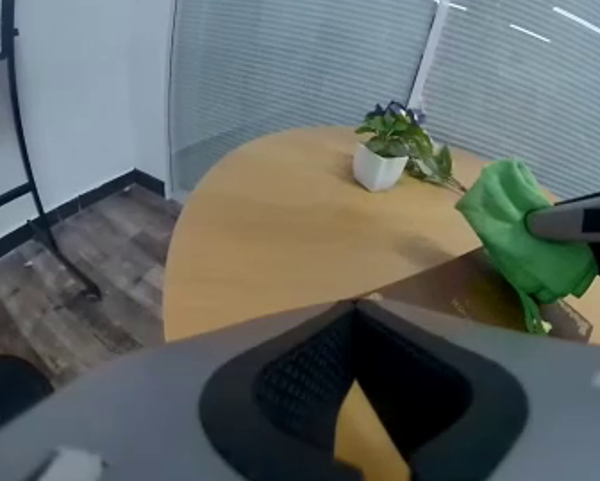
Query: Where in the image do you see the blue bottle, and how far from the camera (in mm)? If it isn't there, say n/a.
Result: n/a
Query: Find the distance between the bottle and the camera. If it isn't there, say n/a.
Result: n/a
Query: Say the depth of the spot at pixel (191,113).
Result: About 1146 millimetres.
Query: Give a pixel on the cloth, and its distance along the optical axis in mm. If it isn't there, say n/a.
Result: (520,226), 198 millimetres
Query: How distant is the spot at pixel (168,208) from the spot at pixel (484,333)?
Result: About 1572 millimetres.
